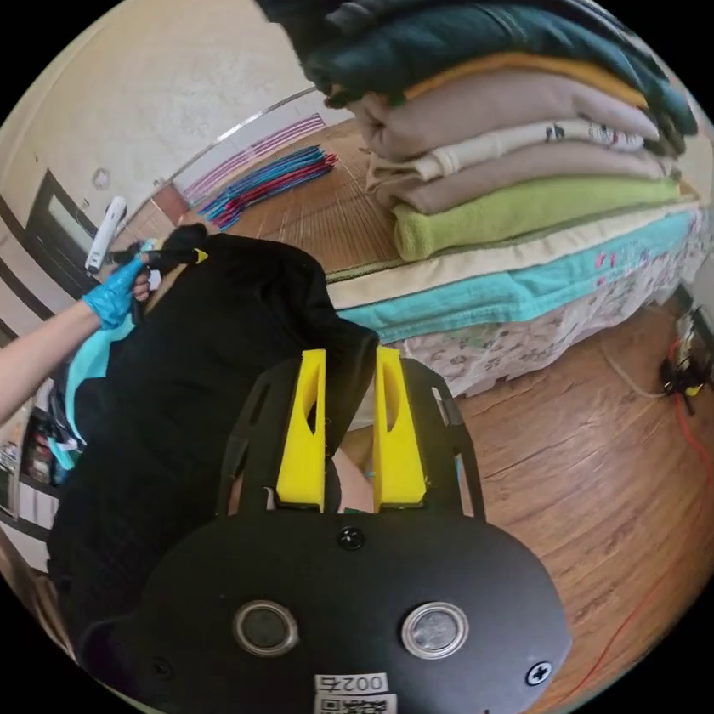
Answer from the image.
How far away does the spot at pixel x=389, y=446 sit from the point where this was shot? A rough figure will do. I'd estimate 7 cm.
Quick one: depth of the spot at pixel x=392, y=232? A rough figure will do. About 28 cm.
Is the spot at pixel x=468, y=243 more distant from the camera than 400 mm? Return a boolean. False
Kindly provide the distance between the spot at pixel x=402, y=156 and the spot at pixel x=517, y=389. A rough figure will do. That's roughly 79 cm.
